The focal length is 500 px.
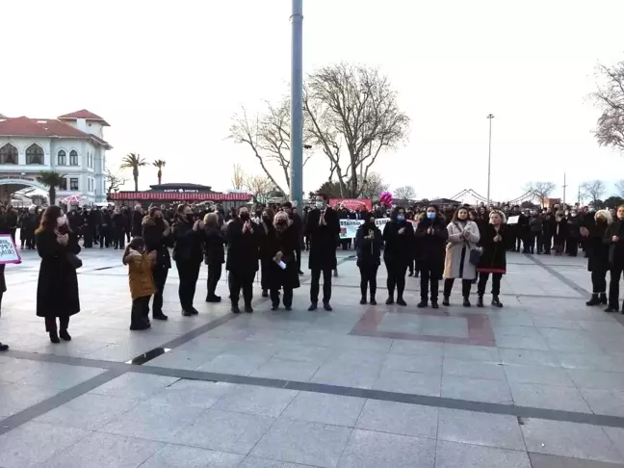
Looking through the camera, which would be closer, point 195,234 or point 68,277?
point 68,277

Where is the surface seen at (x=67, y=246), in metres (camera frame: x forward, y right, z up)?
(6.14, -2.99, -0.15)

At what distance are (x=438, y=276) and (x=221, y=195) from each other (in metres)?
44.9

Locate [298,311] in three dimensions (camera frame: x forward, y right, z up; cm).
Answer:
(827, -23, -128)

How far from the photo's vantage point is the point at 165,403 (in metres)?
4.32

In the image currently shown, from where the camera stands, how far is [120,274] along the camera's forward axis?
41.2ft

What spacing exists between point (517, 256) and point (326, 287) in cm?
1201

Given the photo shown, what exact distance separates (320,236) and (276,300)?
1300mm

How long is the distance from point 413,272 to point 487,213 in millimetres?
4967

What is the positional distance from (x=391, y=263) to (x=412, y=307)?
842 millimetres

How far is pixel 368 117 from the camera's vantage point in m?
40.8

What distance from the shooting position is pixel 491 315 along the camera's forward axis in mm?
8016

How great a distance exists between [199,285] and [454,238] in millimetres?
5572

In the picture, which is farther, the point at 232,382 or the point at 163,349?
the point at 163,349

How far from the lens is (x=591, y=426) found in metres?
3.94

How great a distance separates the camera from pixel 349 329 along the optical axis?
23.0 feet

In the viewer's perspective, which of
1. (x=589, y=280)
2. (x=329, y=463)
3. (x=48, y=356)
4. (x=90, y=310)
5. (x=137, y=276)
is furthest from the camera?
(x=589, y=280)

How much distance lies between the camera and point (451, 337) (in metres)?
6.63

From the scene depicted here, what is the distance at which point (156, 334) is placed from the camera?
6.69m

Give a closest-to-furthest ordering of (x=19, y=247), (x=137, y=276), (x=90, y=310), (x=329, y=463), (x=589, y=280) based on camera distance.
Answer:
(x=329, y=463), (x=137, y=276), (x=90, y=310), (x=589, y=280), (x=19, y=247)

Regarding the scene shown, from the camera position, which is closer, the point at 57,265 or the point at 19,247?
the point at 57,265

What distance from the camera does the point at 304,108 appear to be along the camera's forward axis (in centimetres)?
4038

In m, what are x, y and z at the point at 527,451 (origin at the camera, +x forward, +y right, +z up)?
(3.50, 1.50, -1.52)
